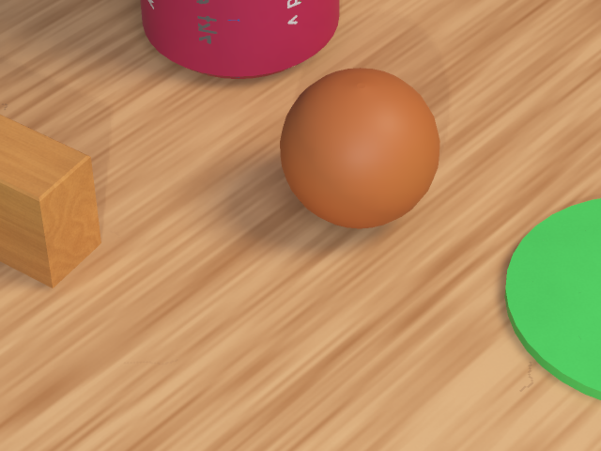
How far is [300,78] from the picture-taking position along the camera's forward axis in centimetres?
66.2

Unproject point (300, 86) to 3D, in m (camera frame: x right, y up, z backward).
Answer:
(0.000, 0.053, -0.658)

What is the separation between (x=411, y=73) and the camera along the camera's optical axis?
0.664 m

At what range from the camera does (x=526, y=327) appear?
56.2 cm

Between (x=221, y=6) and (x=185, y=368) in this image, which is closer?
(x=185, y=368)

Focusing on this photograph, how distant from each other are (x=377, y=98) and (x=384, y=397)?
9.9 centimetres

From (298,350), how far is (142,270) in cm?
6.5

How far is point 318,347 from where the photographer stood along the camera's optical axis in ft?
1.844

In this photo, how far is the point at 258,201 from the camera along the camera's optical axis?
61.2cm

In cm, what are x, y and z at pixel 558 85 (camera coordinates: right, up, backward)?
(9.8, 5.3, -65.8)

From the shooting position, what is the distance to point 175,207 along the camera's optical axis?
2.003ft

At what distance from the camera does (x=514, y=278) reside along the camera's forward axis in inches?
22.76

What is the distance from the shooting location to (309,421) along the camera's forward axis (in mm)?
540

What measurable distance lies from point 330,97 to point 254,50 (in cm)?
8.2

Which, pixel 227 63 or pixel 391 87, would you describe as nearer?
pixel 391 87

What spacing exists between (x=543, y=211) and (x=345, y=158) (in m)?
0.084
